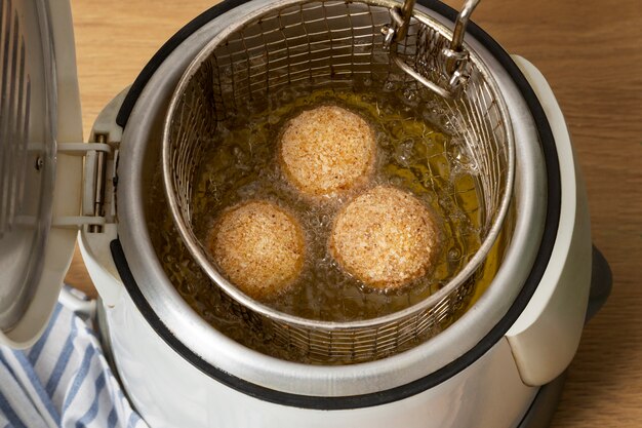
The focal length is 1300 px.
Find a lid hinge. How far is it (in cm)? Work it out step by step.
Location: (93, 183)
Edge pixels: (89, 232), (98, 133)
Size in the image = √((98 - 89)² + (232 - 133)²) = 99 px
Actual size ≈ 4.8 cm
Distance = focal length × actual size / size in the image = 1300 × 4.8 / 99 = 63.0 cm
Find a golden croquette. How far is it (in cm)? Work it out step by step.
Location: (385, 238)
Edge pixels: (329, 238), (438, 237)
Size in the image = √((438 - 329)² + (238 - 237)²) = 109 px
Actual size ≈ 5.7 cm
Distance = focal length × actual size / size in the image = 1300 × 5.7 / 109 = 68.0 cm
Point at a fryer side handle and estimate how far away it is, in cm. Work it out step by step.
Location: (564, 267)
Edge pixels: (543, 76), (549, 381)
Size in the image = √((549 - 543)² + (381 - 76)²) = 305 px
Actual size ≈ 14.9 cm
Distance = focal length × actual size / size in the image = 1300 × 14.9 / 305 = 63.5 cm
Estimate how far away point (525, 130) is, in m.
0.631
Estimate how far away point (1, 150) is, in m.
0.565
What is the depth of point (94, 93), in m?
0.834
